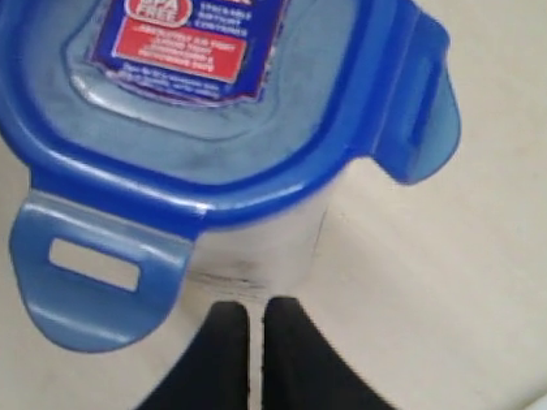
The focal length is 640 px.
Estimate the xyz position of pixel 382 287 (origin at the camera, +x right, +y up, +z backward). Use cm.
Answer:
(4.8, -3.6, -28.8)

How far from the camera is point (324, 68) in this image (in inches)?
5.12

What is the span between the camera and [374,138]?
4.91 inches

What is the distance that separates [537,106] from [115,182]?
24.7 cm

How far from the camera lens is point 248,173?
0.405 feet

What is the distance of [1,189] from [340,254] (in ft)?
0.542

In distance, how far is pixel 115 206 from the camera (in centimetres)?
12.4

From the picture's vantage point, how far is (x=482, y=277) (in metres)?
0.288

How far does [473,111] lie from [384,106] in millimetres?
200

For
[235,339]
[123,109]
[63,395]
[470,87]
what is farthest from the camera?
[470,87]

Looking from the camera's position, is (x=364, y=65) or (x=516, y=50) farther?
(x=516, y=50)

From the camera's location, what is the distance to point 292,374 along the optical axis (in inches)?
3.44

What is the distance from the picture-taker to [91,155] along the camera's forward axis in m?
0.124

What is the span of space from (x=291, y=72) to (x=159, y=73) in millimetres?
27

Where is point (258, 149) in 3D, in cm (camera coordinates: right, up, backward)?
(-0.3, 1.1, -12.5)

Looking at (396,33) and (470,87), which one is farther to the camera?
(470,87)

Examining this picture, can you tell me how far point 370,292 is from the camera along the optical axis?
0.287 metres

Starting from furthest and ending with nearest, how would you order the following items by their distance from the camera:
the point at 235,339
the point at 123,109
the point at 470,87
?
the point at 470,87
the point at 123,109
the point at 235,339

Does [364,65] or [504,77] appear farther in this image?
[504,77]

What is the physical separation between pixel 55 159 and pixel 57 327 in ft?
0.107

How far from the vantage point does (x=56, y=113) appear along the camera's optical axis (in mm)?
126

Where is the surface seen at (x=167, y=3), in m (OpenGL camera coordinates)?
(-0.022, 0.042, -0.133)

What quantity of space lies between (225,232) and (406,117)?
42mm
